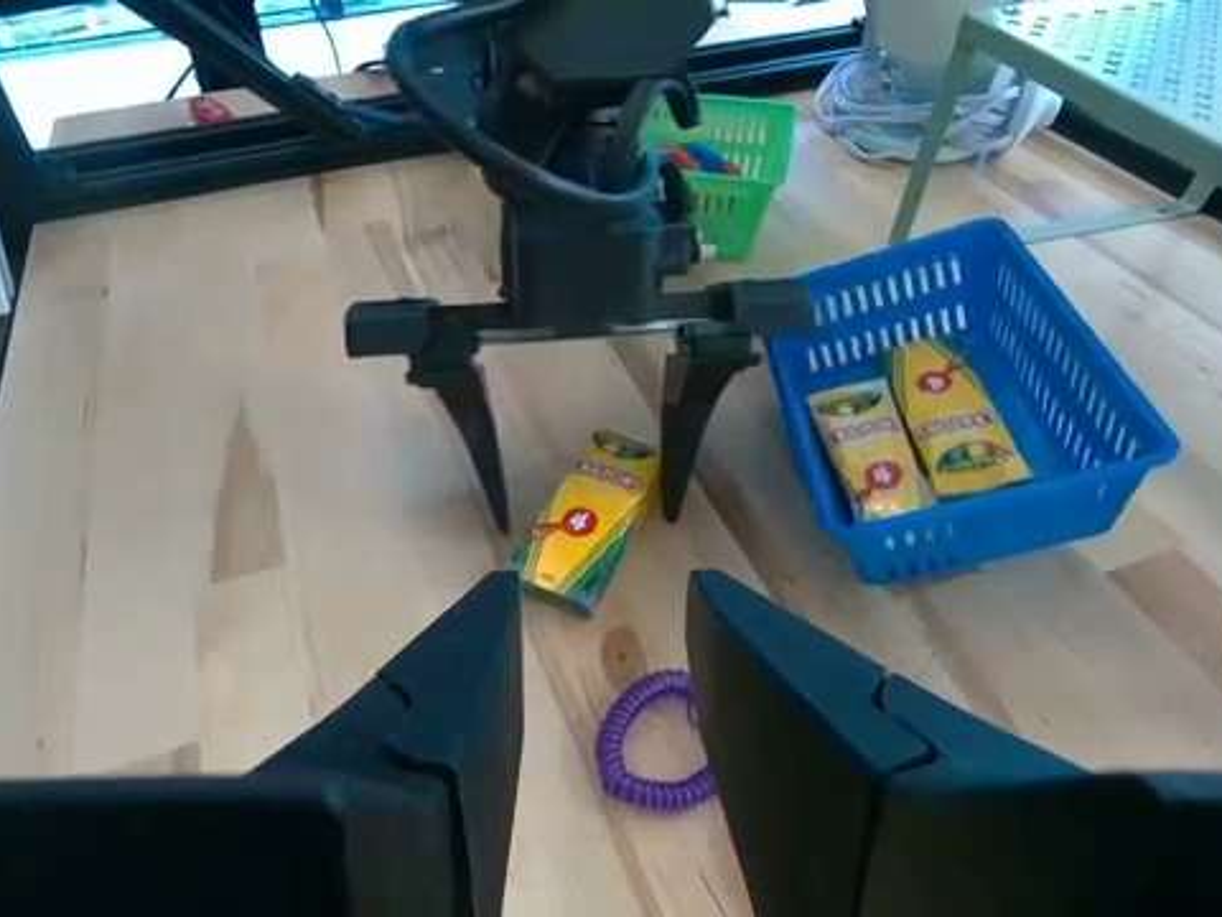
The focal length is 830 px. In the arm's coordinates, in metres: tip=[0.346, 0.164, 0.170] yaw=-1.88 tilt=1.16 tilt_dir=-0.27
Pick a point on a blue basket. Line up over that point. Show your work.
Blue basket: at (1073, 505)
Spot straight below the gripper: below the image
Gap right in the image ≈ 0.164 m
Gap up in the image ≈ 0.130 m
Image right, in the arm's axes = (cos(yaw), sin(yaw)) = (cos(-1.88), sin(-1.88)) = (-0.304, -0.953)
Image up, in the arm's axes = (-sin(yaw), cos(yaw)) = (0.953, -0.304)
Move = gap right × image right + gap up × image up = 0.164 × (-0.304, -0.953) + 0.130 × (0.953, -0.304) = (0.074, -0.196) m
Goal = tip + move = (0.346, 0.164) + (0.074, -0.196) = (0.420, -0.032) m
Distance to move = √(0.074² + (-0.196)²) = 0.210 m
Lined up before moving (within 0.02 m)? 0.210 ≥ 0.02, so no
